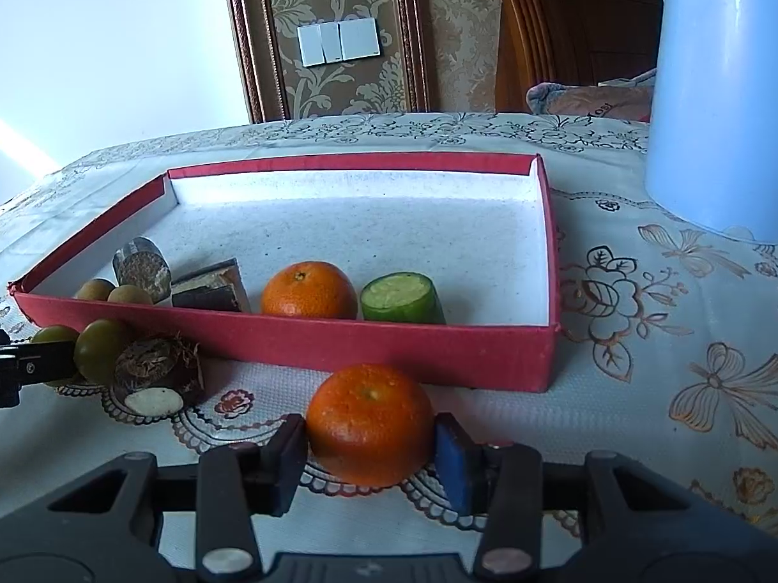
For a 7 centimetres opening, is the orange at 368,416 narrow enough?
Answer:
yes
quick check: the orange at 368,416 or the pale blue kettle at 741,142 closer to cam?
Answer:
the orange
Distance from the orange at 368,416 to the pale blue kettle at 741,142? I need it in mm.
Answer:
304 millimetres
